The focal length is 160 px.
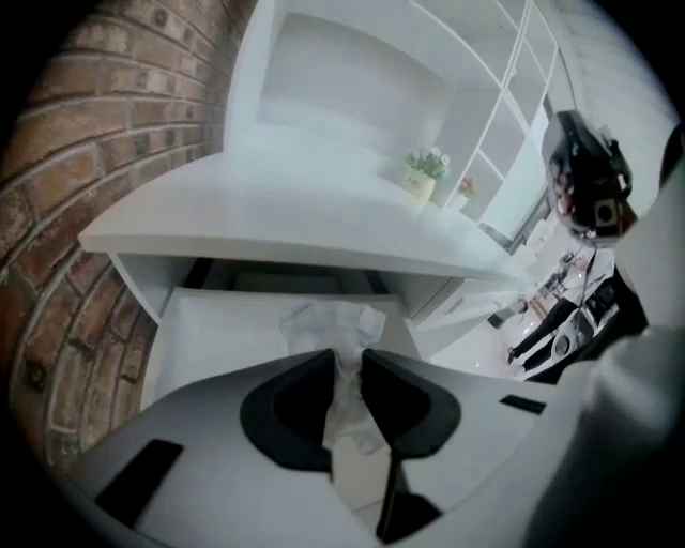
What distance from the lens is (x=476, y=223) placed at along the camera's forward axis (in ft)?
2.027

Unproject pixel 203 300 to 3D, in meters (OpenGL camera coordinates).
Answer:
(-0.175, -0.034, -0.162)

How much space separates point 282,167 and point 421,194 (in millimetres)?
484

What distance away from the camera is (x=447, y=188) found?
1.624ft

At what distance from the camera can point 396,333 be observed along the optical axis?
0.236m

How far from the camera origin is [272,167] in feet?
0.705

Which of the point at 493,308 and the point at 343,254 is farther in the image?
the point at 493,308

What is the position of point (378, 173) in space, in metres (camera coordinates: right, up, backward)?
(0.131, 0.392, -0.571)

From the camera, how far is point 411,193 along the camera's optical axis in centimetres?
51.5

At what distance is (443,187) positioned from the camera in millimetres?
508

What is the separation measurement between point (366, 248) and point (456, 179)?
0.607 metres

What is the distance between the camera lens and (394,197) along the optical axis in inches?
12.24

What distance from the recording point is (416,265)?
13.5 centimetres

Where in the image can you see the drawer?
(182, 341)

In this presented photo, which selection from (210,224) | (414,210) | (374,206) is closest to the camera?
(210,224)

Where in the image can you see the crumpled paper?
(334,320)

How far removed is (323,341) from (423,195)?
1.977 feet

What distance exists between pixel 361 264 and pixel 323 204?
7.6cm

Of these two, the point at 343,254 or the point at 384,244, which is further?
the point at 384,244
